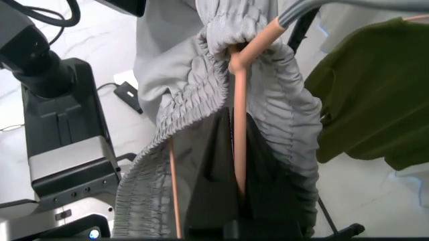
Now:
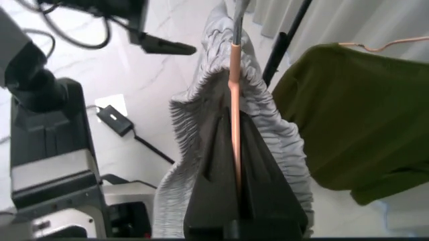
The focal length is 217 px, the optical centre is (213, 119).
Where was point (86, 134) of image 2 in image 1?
[99, 118]
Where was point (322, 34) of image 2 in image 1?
out of view
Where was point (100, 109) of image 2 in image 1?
[117, 86]
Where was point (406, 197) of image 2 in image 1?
out of view
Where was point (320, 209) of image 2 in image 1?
[347, 184]
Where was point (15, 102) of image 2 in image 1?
[25, 88]
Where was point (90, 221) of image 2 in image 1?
[109, 210]
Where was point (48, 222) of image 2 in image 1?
[69, 211]
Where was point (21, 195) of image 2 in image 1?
[41, 184]
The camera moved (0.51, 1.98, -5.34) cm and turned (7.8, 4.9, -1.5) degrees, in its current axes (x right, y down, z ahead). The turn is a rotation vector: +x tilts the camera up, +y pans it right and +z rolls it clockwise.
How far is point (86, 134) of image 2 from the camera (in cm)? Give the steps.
In image 1: (99, 118)
Lens distortion: small
With the camera's turn undone = (99, 118) rotated by (-7.8, -4.9, 1.5) degrees = (73, 145)
Shift in x = 73 − 86 = -13 px
Pixels from centre = 73 − 213 = -140 px
Depth = (focal length × move right − pixels from centre × move ahead) ÷ shift = (217 × 0.51 − (-140) × (-5.34)) ÷ (-13) = (110.67 − 747.6) ÷ (-13) = -636.93 ÷ (-13) = 49.0 cm
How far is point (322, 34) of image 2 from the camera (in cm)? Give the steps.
In image 1: out of view, so can't triangulate
Depth ≈ 129.1 cm
